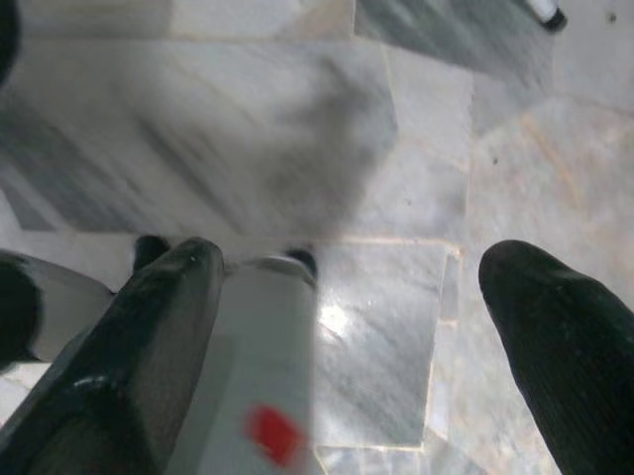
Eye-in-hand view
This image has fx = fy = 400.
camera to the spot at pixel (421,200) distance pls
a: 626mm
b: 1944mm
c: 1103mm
a
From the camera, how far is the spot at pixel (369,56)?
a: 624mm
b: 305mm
a
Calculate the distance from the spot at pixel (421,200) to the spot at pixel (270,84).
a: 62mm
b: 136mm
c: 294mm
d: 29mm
c
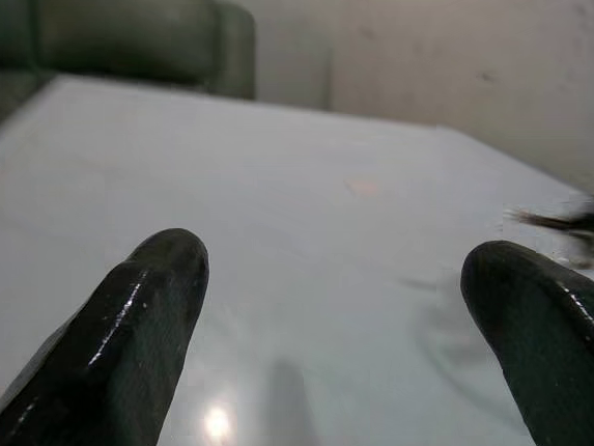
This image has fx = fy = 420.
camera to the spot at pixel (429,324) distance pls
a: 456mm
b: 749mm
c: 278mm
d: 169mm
c
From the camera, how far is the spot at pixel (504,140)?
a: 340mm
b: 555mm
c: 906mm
c
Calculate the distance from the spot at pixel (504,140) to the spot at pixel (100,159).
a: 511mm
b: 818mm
b
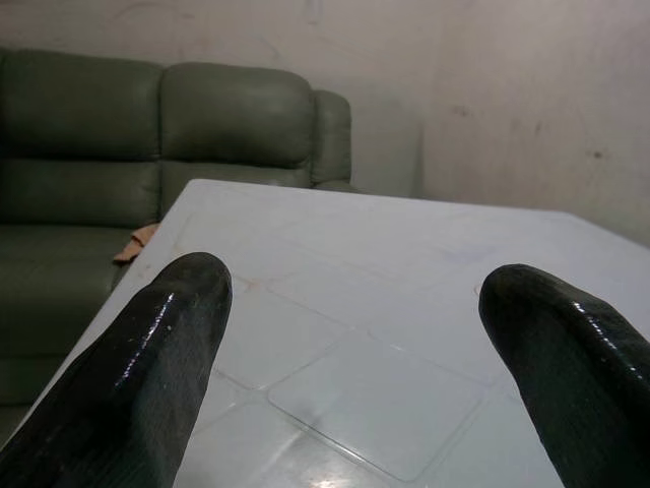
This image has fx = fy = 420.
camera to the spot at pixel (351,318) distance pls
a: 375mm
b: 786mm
a
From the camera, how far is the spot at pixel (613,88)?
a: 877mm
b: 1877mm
a
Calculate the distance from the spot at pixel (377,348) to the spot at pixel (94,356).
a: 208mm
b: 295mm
b
